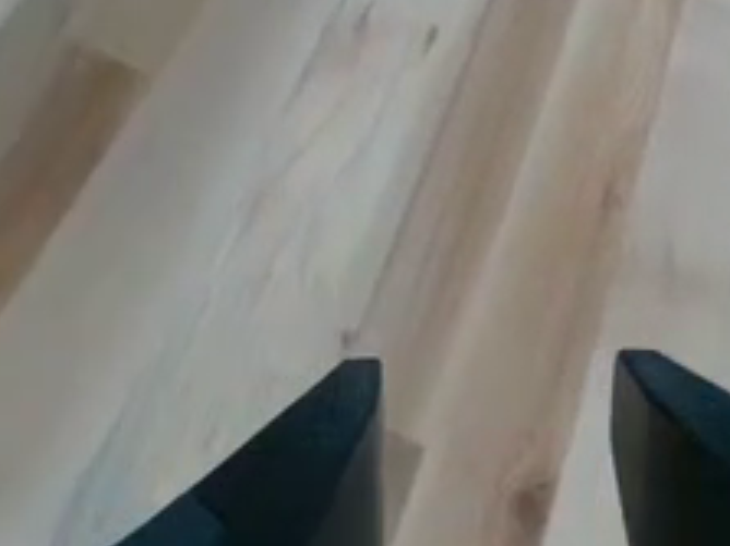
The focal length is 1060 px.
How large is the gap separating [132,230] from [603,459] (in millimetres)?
169

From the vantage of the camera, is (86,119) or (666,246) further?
(666,246)

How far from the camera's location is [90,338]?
0.321 meters

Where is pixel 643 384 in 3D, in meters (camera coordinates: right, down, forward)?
(0.027, 0.011, 0.102)

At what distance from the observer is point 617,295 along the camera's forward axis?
0.378 m

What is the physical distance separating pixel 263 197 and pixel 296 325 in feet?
0.158

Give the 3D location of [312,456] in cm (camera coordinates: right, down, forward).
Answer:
(-0.4, 1.4, 8.1)

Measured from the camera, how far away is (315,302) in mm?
346

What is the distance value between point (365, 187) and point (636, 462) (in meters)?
0.279

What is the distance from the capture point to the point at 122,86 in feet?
1.202

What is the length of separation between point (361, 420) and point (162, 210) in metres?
0.269

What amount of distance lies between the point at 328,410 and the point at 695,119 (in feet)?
1.220

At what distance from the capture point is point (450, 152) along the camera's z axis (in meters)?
0.389

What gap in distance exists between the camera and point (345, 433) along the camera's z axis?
0.086 m

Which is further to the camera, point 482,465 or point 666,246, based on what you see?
point 666,246

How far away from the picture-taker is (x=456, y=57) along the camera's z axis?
0.412m

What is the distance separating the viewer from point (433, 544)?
0.318 metres

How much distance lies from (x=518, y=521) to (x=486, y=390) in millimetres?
43

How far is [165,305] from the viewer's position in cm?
33.2

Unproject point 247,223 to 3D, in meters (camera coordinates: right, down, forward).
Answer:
(-0.039, -0.016, 0.353)
